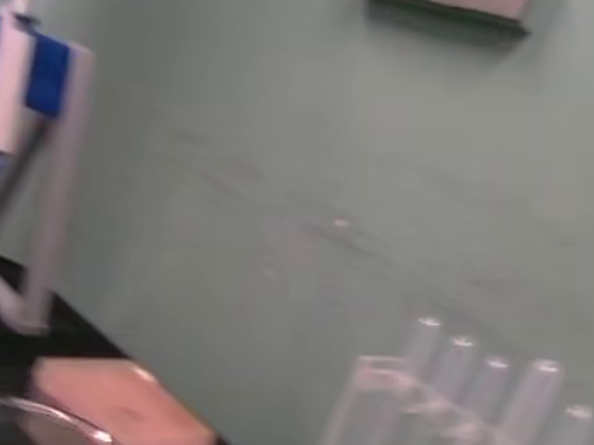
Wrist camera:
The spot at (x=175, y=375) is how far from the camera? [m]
1.059 m
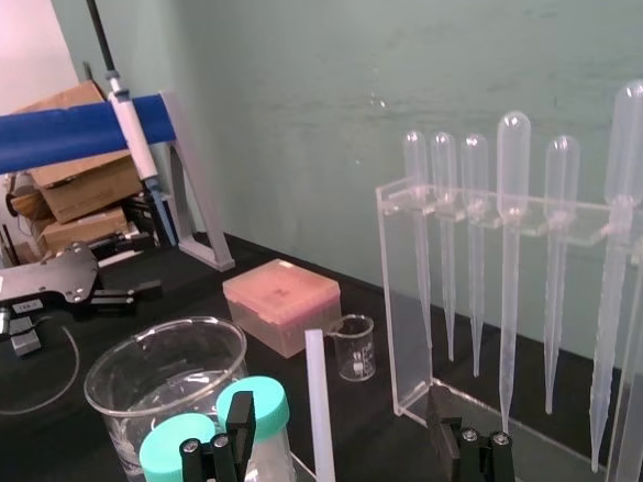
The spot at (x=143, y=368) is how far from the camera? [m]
0.281 m
